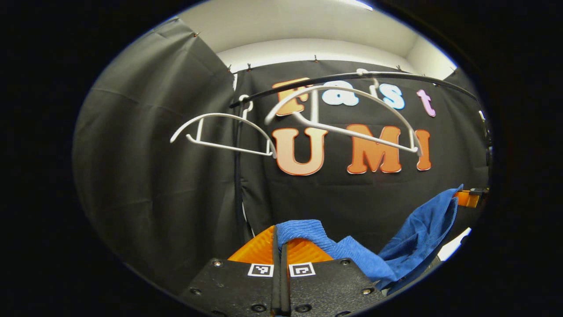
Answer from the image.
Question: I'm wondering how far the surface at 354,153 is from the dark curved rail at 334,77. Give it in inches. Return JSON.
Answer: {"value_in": 22.0}

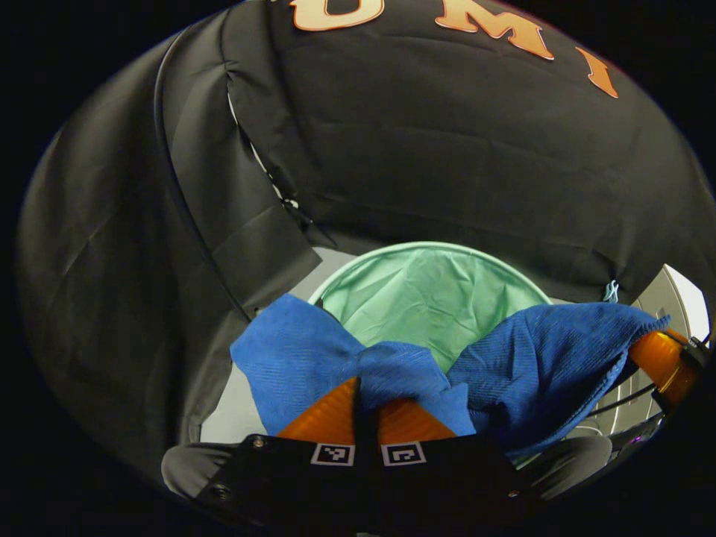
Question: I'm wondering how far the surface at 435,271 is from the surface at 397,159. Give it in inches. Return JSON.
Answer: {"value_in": 19.6}

